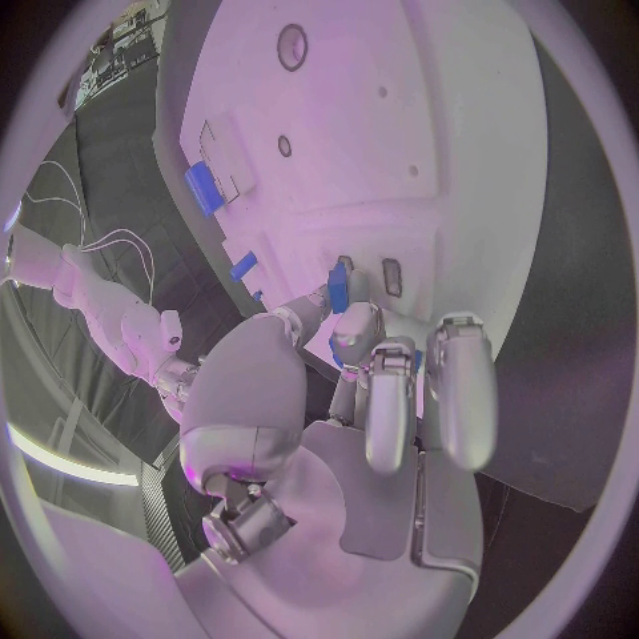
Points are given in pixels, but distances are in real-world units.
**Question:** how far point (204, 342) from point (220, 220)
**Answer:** Approximately 102.7 centimetres.

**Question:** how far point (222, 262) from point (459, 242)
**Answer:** Approximately 52.2 centimetres.

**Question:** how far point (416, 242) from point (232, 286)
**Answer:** Approximately 57.4 centimetres.

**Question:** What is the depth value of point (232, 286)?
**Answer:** Approximately 54.1 centimetres.

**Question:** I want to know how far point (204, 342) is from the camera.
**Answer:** Approximately 105.0 centimetres.

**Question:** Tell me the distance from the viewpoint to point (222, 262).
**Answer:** Approximately 45.0 centimetres.

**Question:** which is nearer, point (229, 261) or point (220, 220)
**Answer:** Point (220, 220).

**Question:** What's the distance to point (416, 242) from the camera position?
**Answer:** Approximately 8.5 centimetres.

